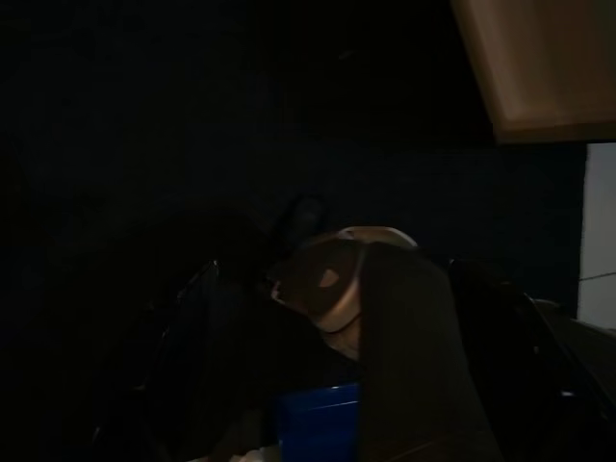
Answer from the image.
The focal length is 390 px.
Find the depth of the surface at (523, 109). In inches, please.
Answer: 22.7 inches
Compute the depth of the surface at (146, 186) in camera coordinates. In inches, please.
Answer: 23.1 inches
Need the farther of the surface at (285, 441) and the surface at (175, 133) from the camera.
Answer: the surface at (285, 441)
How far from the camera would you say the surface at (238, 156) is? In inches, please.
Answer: 23.8 inches
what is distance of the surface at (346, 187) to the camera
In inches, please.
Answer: 25.6 inches
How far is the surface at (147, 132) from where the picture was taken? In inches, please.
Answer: 22.6 inches
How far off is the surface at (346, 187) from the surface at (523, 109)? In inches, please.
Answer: 11.2 inches
